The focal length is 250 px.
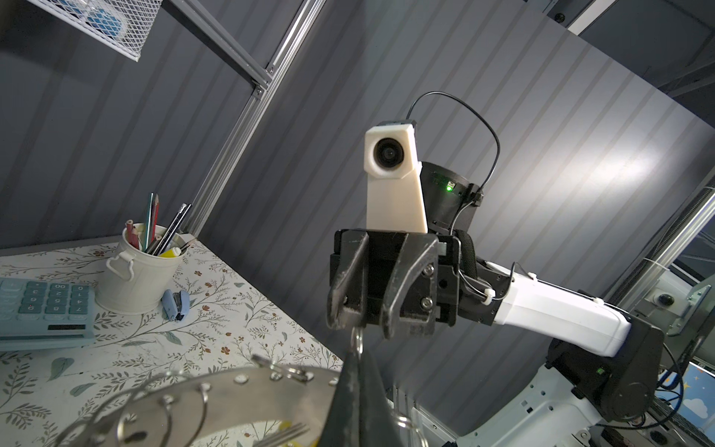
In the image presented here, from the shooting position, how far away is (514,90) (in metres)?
0.610

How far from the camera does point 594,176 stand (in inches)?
23.61

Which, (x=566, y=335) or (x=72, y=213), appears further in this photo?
(x=72, y=213)

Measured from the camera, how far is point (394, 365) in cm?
70.4

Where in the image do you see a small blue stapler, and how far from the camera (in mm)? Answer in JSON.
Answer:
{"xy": [176, 304], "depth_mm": 467}

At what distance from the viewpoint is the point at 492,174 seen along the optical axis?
631 millimetres

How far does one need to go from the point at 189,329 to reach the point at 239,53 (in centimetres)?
54.2

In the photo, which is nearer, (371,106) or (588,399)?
(588,399)

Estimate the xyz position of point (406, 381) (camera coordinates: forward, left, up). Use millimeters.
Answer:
(703, -136, -415)

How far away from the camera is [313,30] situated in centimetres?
66.6

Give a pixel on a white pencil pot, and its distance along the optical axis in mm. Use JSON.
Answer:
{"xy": [135, 278], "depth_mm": 396}

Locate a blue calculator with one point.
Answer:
(42, 306)

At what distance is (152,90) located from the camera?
0.456 m

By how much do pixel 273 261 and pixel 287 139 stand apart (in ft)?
1.077

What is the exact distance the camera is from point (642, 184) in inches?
23.14

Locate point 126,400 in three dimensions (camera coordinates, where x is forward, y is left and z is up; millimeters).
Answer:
(325, 300, -215)

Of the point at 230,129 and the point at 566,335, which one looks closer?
the point at 566,335

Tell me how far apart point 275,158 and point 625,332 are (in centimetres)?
75.1

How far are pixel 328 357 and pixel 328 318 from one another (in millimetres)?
579

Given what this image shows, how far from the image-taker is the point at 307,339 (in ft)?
2.103
